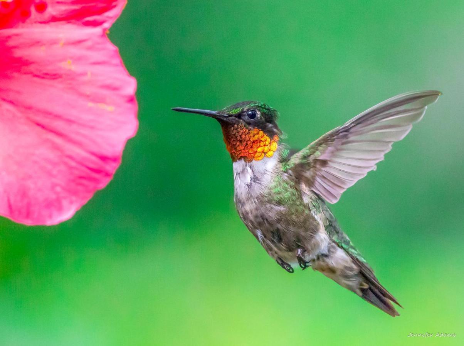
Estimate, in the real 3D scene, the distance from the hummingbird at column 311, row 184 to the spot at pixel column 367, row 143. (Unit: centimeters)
Roughly 2.3 centimetres.
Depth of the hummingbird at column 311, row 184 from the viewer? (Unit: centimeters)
Roughly 23.7 centimetres.
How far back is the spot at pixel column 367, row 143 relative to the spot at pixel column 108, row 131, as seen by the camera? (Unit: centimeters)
Roughly 6.4 centimetres.
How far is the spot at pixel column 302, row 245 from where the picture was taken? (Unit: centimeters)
Roughly 23.6 centimetres.
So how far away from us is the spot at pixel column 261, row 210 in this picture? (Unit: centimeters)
Roughly 22.8 centimetres.
